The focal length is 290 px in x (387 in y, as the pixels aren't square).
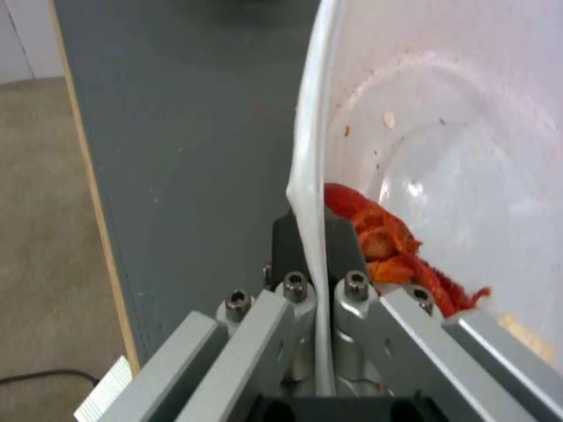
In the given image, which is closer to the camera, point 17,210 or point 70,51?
point 70,51

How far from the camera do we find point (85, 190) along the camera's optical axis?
1.014m

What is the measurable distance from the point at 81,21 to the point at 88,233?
85.6cm

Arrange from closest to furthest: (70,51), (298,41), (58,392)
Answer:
1. (70,51)
2. (298,41)
3. (58,392)

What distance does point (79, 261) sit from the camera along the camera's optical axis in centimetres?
89.3

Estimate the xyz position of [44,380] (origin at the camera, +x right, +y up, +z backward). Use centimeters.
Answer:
(-62.6, -33.8, -74.4)

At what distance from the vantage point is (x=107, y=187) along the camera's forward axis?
0.183 metres

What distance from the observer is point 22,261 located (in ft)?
2.810

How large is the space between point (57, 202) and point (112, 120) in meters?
0.990

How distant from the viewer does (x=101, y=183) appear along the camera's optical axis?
0.599 ft

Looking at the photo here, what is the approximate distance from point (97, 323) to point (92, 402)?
0.177 m

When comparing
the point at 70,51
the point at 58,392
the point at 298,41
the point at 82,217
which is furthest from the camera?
the point at 82,217

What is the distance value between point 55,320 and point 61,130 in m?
0.590

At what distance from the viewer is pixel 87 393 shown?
751 millimetres

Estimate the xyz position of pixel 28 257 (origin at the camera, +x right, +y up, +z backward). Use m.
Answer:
(-0.778, -0.110, -0.865)

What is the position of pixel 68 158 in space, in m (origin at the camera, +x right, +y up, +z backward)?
(-0.794, 0.143, -1.048)

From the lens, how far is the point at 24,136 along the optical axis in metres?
1.047

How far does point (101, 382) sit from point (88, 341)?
0.407ft

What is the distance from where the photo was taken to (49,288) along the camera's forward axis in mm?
840

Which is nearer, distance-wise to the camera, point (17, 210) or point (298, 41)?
point (298, 41)

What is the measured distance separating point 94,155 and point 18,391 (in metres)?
0.852

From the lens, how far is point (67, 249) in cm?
90.1

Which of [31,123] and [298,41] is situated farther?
[31,123]
